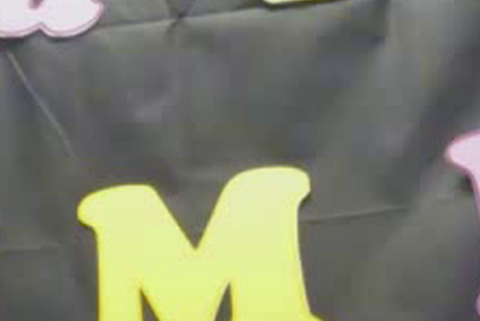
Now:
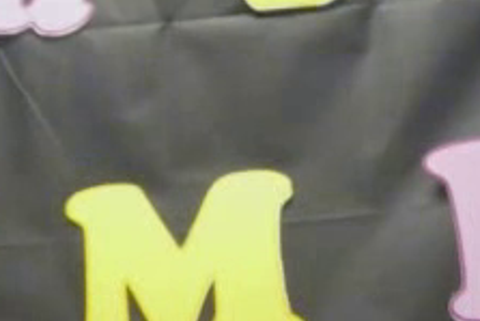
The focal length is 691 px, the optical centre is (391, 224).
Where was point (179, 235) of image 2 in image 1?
[194, 236]
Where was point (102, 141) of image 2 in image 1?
[114, 141]
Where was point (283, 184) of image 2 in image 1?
[300, 180]
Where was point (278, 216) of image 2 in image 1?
[296, 214]
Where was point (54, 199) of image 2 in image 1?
[66, 202]
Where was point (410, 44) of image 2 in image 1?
[428, 32]
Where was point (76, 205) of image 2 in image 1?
[88, 208]
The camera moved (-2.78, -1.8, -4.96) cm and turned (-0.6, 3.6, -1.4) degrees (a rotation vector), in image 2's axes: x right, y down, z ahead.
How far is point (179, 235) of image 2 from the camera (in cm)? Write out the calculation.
Same point in image 1: (194, 236)
Lens distortion: too large to triangulate
Estimated depth: about 100.3 cm
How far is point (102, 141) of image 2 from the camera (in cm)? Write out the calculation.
Same point in image 1: (114, 141)
Lens distortion: too large to triangulate
Estimated depth: about 101.8 cm
